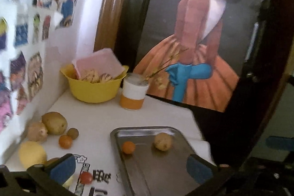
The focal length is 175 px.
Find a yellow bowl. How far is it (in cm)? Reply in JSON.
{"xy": [94, 89], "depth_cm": 49.4}
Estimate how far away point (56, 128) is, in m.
0.377
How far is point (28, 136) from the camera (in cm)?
33.2
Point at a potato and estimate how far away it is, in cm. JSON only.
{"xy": [54, 122], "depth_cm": 37.5}
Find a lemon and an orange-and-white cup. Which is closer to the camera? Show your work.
Lemon: at (32, 154), depth: about 27.3 cm
Orange-and-white cup: at (133, 94), depth: about 54.8 cm
Depths: 27.3 < 54.8
Closer to the camera: lemon
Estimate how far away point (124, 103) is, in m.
0.572
